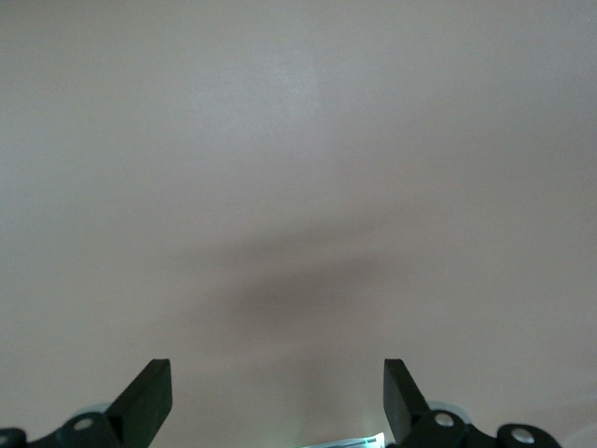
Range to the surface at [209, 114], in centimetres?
Its depth is about 54.3 centimetres.
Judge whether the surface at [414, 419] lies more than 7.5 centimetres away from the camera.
Yes
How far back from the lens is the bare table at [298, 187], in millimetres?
Maybe 572 millimetres.
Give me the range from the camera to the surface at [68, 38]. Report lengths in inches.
The camera is 20.2 inches from the surface at [68, 38].
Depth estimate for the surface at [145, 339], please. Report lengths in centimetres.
The depth is 62.0 centimetres.
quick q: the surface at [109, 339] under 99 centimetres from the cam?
Yes
